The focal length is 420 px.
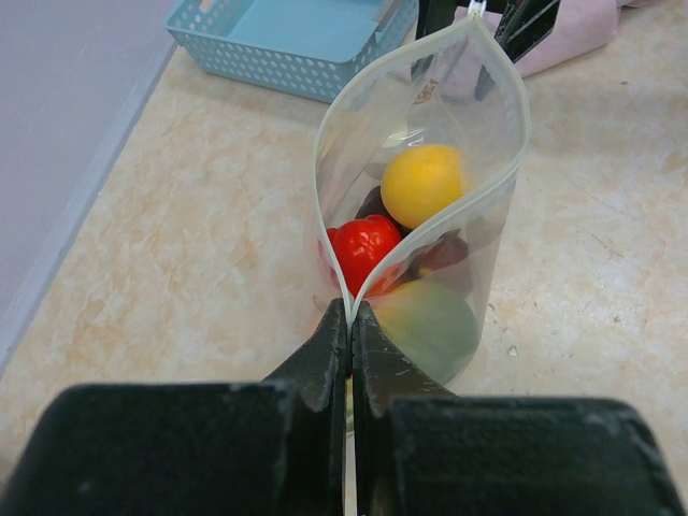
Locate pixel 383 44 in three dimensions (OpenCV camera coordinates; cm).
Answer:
(4.0, -25.0, 48.8)

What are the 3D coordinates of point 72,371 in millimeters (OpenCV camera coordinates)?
(-304, 124, 456)

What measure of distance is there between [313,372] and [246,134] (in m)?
0.505

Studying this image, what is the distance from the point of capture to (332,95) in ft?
1.646

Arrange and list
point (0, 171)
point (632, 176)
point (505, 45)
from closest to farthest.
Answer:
point (505, 45), point (632, 176), point (0, 171)

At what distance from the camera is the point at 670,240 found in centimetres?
36.6

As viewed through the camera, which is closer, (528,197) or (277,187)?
(528,197)

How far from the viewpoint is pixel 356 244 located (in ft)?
0.874

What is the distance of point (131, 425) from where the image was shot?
0.032 meters

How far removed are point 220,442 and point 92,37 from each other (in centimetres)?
70.5

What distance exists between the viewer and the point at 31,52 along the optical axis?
0.496 meters

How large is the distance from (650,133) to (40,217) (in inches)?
27.91

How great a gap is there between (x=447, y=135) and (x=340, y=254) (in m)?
0.098

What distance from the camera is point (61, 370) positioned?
460 mm

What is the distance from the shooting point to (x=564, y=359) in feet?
1.144

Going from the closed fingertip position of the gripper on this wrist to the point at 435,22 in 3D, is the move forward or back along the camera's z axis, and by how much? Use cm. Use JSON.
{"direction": "forward", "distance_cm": 13.1}

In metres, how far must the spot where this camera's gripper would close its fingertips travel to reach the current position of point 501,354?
0.258

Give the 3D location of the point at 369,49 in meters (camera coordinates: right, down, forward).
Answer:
(0.022, -0.230, 0.460)

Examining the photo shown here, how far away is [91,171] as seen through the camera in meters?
0.580

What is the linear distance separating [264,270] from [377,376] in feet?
1.247

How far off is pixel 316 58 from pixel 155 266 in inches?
11.66

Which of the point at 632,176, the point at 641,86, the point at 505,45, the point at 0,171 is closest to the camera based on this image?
the point at 505,45

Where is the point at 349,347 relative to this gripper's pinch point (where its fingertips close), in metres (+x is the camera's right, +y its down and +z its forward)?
(-0.001, 0.004, -0.041)

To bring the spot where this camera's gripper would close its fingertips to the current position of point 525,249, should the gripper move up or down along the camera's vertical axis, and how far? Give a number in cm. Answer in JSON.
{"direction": "up", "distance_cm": 2.7}

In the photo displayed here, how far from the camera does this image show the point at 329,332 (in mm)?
112

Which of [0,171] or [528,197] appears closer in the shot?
[528,197]

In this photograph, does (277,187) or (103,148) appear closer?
(277,187)
